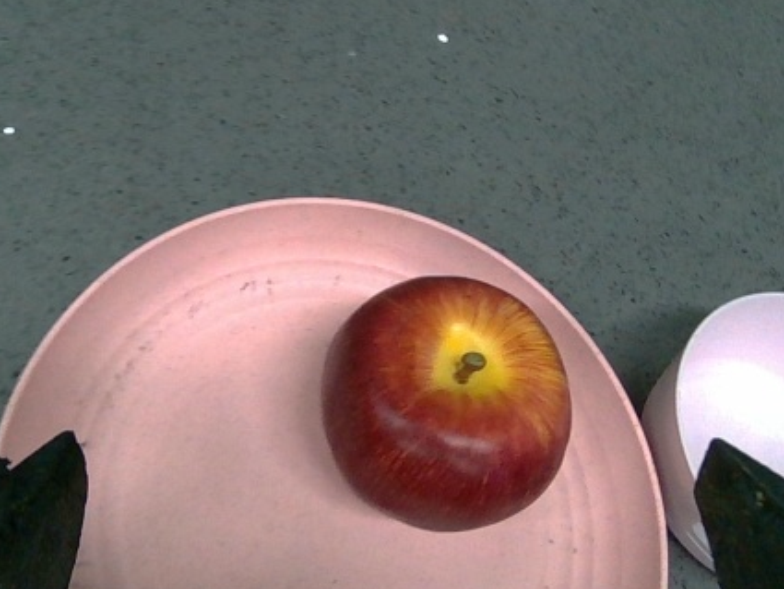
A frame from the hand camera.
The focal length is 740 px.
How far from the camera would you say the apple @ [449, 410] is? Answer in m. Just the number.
0.206
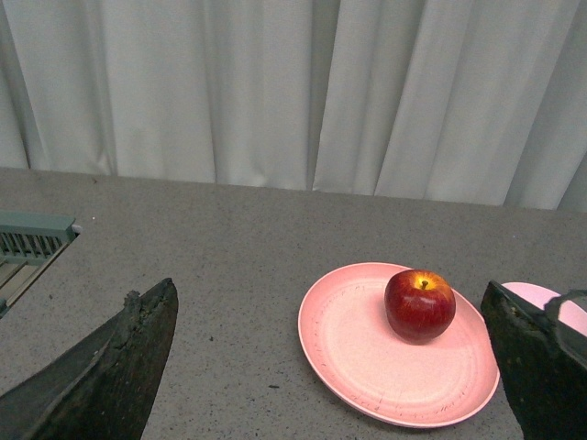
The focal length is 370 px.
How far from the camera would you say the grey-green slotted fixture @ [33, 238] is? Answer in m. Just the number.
0.597
